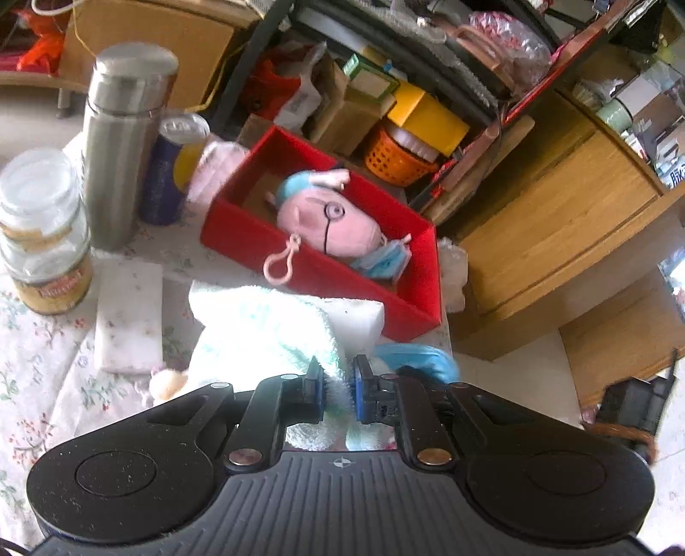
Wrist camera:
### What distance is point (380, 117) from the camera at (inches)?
29.1

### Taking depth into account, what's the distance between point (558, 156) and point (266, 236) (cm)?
86.7

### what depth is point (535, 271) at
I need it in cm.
71.5

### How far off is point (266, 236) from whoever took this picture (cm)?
29.5

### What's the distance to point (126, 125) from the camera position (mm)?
153

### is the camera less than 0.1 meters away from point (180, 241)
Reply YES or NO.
NO

